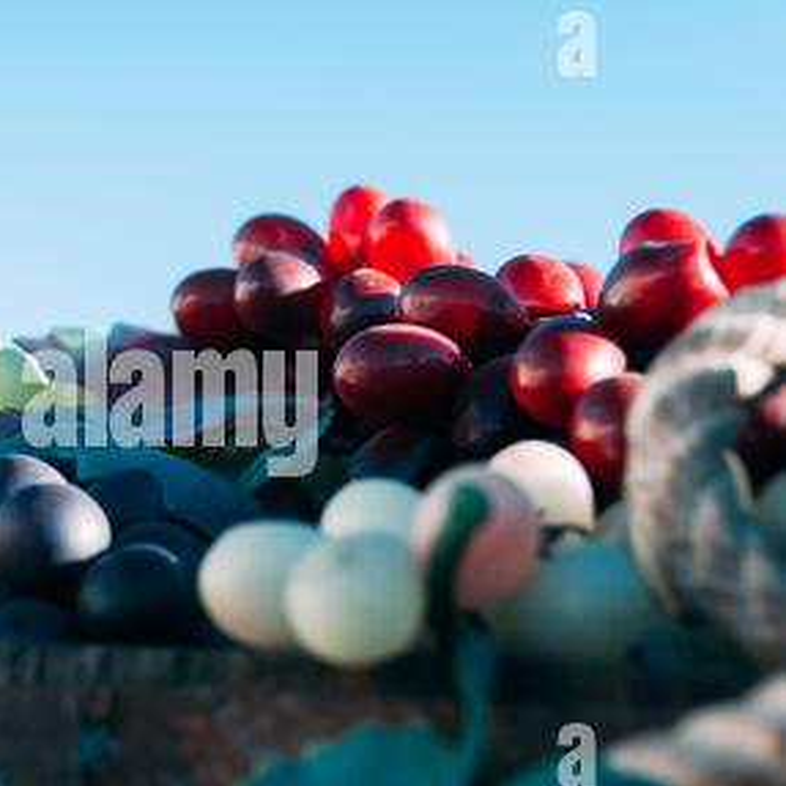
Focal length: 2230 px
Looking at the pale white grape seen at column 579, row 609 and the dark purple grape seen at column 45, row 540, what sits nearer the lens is the pale white grape.
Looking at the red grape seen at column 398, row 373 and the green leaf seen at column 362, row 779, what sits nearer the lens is the green leaf.
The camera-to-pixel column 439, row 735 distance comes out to 0.297 meters.
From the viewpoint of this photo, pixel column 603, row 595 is 0.307 meters away.
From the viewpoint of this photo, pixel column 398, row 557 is 0.295 meters away.
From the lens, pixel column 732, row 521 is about 0.293 meters away.
